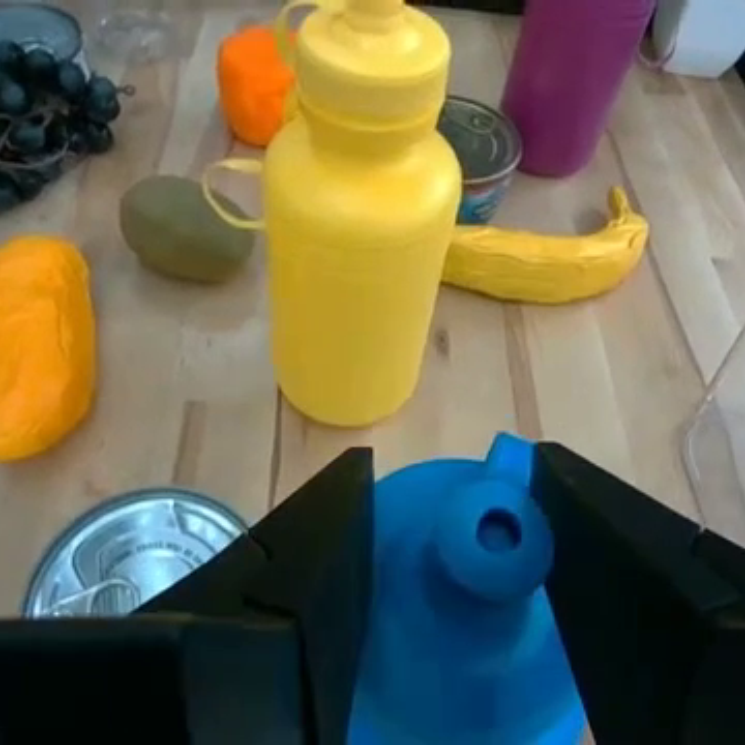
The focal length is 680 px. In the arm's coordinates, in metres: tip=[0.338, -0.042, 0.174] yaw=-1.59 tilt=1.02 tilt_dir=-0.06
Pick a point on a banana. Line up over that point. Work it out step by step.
Banana: at (514, 265)
Where the gripper would land: (467, 480)
Gap right in the picture: about 0.061 m
Gap up in the picture: about 0.216 m
Picture right, in the arm's axes = (cos(yaw), sin(yaw)) = (cos(-1.59), sin(-1.59)) = (-0.019, -1.000)
Picture up, in the arm's axes = (-sin(yaw), cos(yaw)) = (1.000, -0.019)
Move = gap right * picture right + gap up * picture up = 0.061 * (-0.019, -1.000) + 0.216 * (1.000, -0.019) = (0.215, -0.065) m
Target = tip + move = (0.338, -0.042) + (0.215, -0.065) = (0.553, -0.107) m
Distance to move = sqrt(0.215^2 + (-0.065)^2) = 0.225 m
Already lined up (within 0.02 m)? 0.225 >= 0.02, so no
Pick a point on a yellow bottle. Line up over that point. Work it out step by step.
Yellow bottle: at (361, 168)
Where the gripper would land: (467, 480)
Gap right in the picture: about -0.023 m
Gap up in the picture: about 0.134 m
Picture right, in the arm's axes = (cos(yaw), sin(yaw)) = (cos(-1.59), sin(-1.59)) = (-0.019, -1.000)
Picture up, in the arm's axes = (-sin(yaw), cos(yaw)) = (1.000, -0.019)
Move = gap right * picture right + gap up * picture up = -0.023 * (-0.019, -1.000) + 0.134 * (1.000, -0.019) = (0.134, 0.020) m
Target = tip + move = (0.338, -0.042) + (0.134, 0.020) = (0.472, -0.022) m
Distance to move = sqrt(0.134^2 + 0.020^2) = 0.135 m
Already lined up (within 0.02 m)? 0.135 >= 0.02, so no
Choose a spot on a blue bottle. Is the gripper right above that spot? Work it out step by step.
Blue bottle: at (468, 681)
Where the gripper would land: (467, 480)
Gap right in the picture: about -0.001 m
Gap up in the picture: about -0.029 m
Picture right, in the arm's axes = (cos(yaw), sin(yaw)) = (cos(-1.59), sin(-1.59)) = (-0.019, -1.000)
Picture up, in the arm's axes = (-sin(yaw), cos(yaw)) = (1.000, -0.019)
Move = gap right * picture right + gap up * picture up = -0.001 * (-0.019, -1.000) + (-0.029) * (1.000, -0.019) = (-0.029, 0.002) m
Target = tip + move = (0.338, -0.042) + (-0.029, 0.002) = (0.309, -0.040) m
Distance to move = sqrt((-0.029)^2 + 0.002^2) = 0.029 m
Lined up (within 0.02 m)? 0.029 >= 0.02, so no
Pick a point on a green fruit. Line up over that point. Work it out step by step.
Green fruit: at (183, 239)
Where the gripper would land: (467, 480)
Gap right in the picture: about -0.112 m
Gap up in the picture: about 0.207 m
Picture right, in the arm's axes = (cos(yaw), sin(yaw)) = (cos(-1.59), sin(-1.59)) = (-0.019, -1.000)
Picture up, in the arm's axes = (-sin(yaw), cos(yaw)) = (1.000, -0.019)
Move = gap right * picture right + gap up * picture up = -0.112 * (-0.019, -1.000) + 0.207 * (1.000, -0.019) = (0.209, 0.108) m
Target = tip + move = (0.338, -0.042) + (0.209, 0.108) = (0.547, 0.066) m
Distance to move = sqrt(0.209^2 + 0.108^2) = 0.235 m
Already lined up (within 0.02 m)? 0.235 >= 0.02, so no
